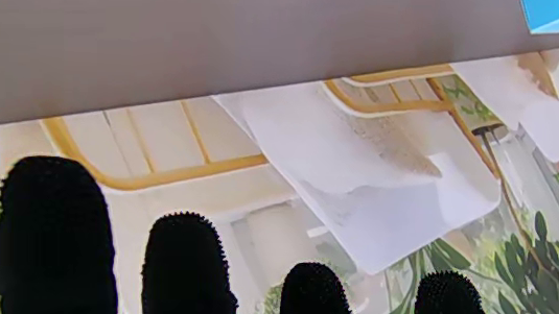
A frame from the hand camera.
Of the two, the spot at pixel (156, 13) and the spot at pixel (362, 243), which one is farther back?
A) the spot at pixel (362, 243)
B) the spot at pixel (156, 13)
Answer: A)
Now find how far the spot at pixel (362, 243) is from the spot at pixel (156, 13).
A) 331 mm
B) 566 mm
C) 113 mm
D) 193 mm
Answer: A)
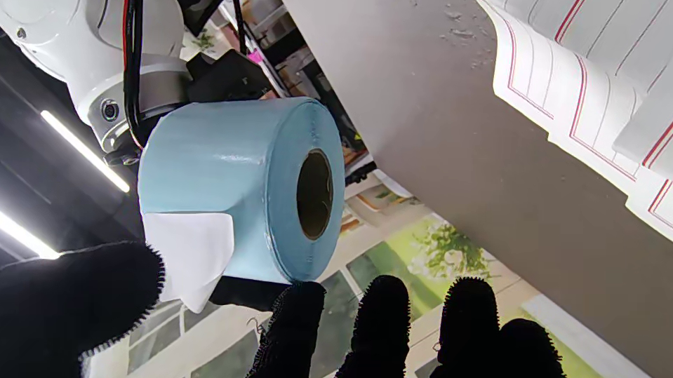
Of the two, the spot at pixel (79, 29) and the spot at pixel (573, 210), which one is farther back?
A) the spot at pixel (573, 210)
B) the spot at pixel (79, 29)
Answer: A)
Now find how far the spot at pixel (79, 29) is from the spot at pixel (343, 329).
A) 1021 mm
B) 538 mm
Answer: B)
